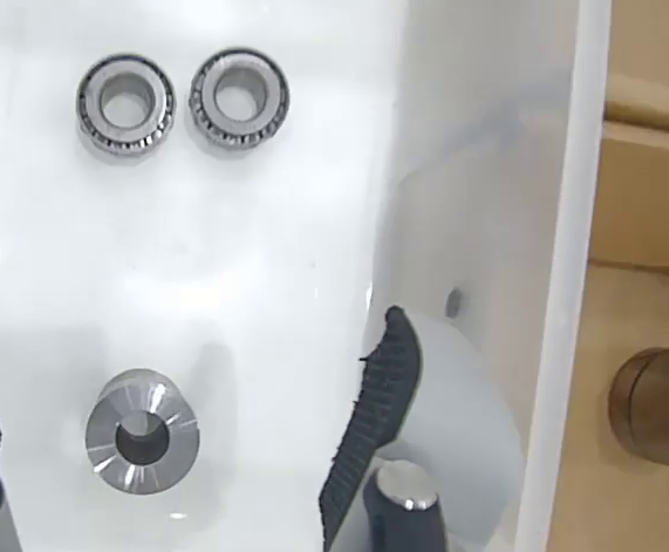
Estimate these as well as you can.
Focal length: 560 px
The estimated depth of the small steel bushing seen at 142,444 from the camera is 0.169 m.
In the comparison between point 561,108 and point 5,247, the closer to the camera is point 561,108.
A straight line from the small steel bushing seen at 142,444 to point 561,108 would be 0.154 m long.
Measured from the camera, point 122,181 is 0.218 m away.
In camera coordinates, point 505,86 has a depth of 0.201 m.
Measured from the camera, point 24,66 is 0.208 m away.
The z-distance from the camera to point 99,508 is 0.205 m.
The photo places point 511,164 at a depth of 0.191 m.
